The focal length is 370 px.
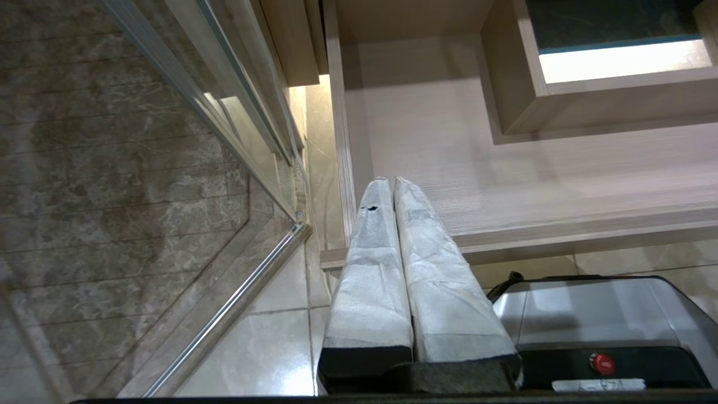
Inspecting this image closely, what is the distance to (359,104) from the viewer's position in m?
0.57

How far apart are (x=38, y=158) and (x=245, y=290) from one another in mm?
542

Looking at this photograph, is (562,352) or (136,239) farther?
(136,239)

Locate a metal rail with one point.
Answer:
(233,301)

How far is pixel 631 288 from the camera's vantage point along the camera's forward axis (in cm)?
52.4

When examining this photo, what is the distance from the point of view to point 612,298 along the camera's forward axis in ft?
1.71

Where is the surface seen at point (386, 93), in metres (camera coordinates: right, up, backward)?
(0.046, 0.179, -0.572)

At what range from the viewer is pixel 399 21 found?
0.56m

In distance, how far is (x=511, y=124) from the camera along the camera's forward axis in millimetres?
520

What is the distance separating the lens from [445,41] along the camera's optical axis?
59.6 centimetres

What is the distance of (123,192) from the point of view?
0.75m

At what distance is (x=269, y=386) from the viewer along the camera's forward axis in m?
0.66

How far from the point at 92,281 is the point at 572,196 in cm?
85.5

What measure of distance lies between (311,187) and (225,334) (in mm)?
337

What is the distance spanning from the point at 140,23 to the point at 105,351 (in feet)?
2.16

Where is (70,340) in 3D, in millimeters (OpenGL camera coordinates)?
(-528, -246, -677)

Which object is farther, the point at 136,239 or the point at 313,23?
the point at 136,239

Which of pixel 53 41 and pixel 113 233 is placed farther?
pixel 53 41
